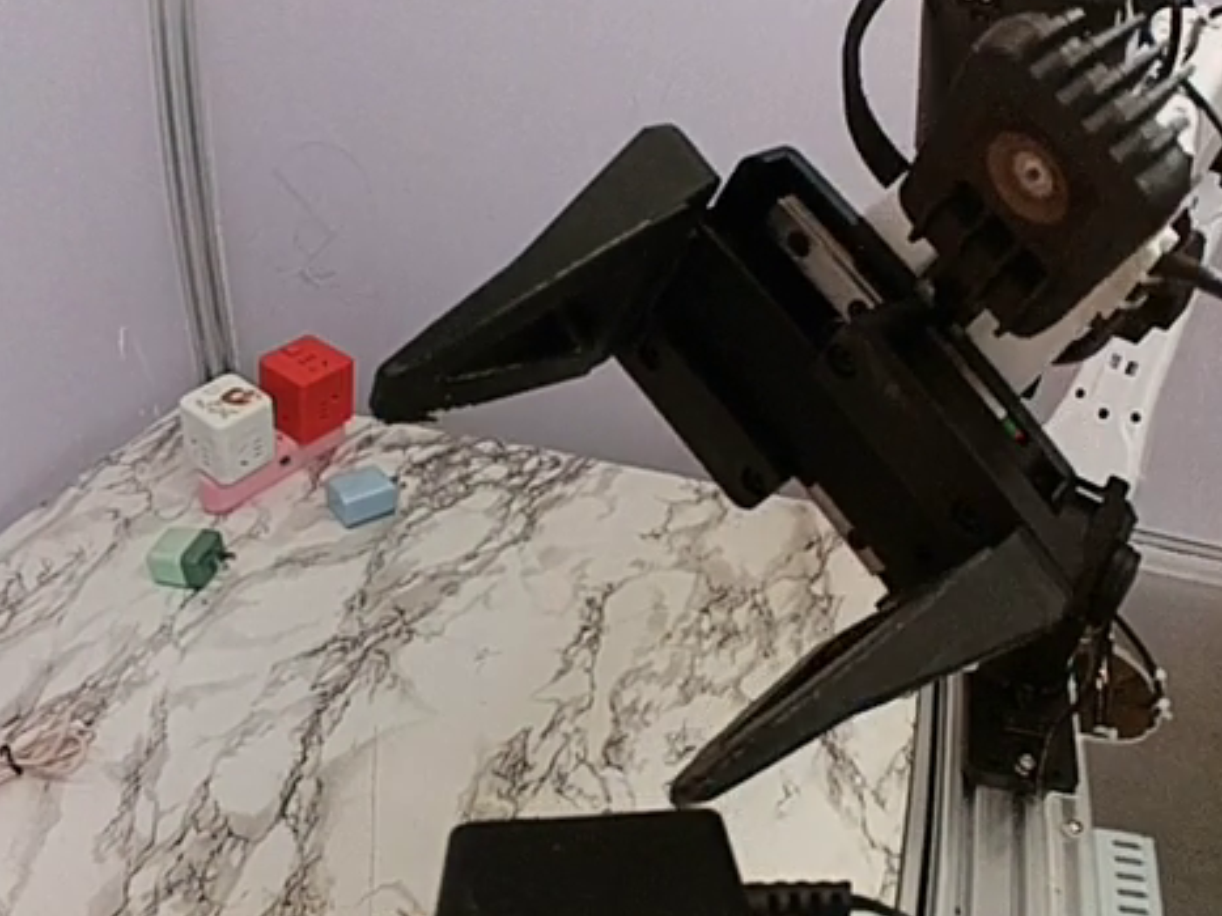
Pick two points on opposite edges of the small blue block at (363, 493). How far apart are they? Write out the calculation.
Actual size ≈ 5.3 cm
Opposite edges: (328, 506), (395, 483)
Size in pixels = √((395 − 328)² + (506 − 483)²) = 71 px
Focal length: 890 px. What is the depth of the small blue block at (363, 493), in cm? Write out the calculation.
Depth = focal length × actual size ÷ size in pixels = 890 × 5.3 ÷ 71 = 66.4 cm
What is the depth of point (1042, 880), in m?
0.386
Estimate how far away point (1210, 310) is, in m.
0.546
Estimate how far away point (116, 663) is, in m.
0.508
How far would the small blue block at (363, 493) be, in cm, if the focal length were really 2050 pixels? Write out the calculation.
Depth = focal length × actual size ÷ size in pixels = 2050 × 5.3 ÷ 71 = 153.0 cm
